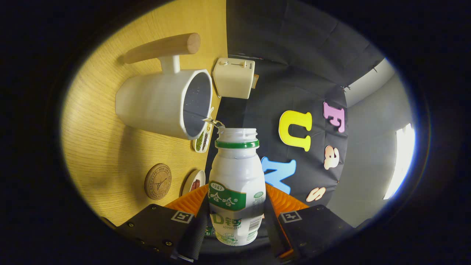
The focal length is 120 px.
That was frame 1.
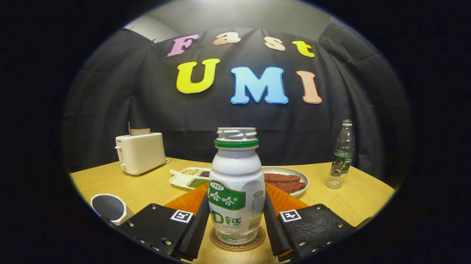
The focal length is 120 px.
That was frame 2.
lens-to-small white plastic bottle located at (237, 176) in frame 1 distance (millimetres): 92
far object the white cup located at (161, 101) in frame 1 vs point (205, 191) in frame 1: point (205, 191) in frame 1
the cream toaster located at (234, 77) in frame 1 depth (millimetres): 406
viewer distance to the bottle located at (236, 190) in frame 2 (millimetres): 88
